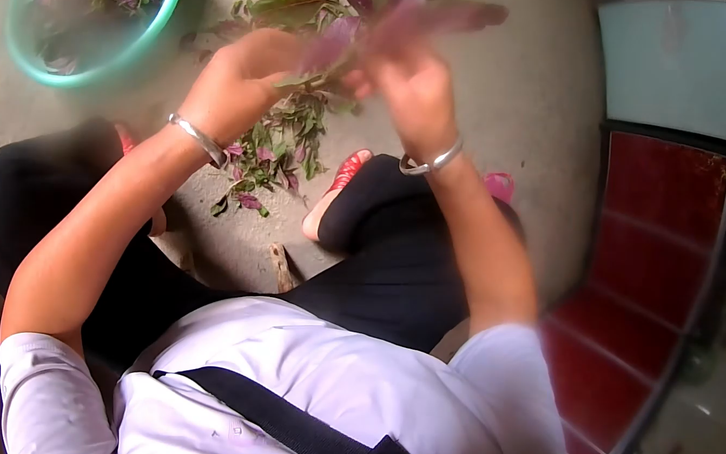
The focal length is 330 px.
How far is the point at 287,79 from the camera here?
0.219 meters

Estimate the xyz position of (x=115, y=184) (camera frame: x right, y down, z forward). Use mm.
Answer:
(-156, -24, 166)

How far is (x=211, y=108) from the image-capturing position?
0.628ft

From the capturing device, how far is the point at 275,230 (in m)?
0.701

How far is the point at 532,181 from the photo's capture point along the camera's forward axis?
1.061 meters

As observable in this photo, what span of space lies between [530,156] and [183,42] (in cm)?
106.6

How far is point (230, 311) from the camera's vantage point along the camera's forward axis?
0.313 m

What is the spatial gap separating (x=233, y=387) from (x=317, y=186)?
1.818 feet

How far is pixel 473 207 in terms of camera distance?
283mm

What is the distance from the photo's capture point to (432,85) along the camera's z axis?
0.231m

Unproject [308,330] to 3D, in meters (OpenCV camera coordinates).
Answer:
(-0.044, 0.086, 0.266)

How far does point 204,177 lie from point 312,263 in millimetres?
315

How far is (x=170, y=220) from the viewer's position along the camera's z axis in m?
0.590

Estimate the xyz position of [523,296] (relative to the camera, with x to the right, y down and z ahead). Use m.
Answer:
(0.172, 0.076, 0.320)

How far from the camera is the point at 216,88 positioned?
19.4 cm

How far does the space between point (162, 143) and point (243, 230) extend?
0.507 metres
